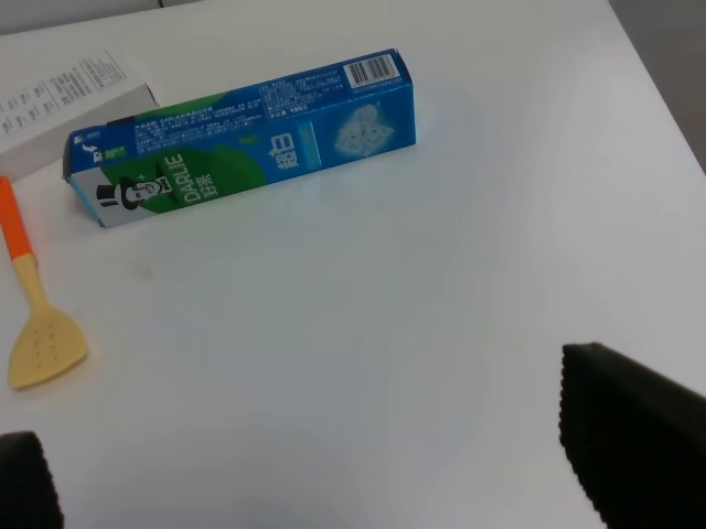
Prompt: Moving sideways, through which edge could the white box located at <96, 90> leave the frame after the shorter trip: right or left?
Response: left

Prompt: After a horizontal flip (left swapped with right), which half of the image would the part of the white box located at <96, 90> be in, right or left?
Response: right

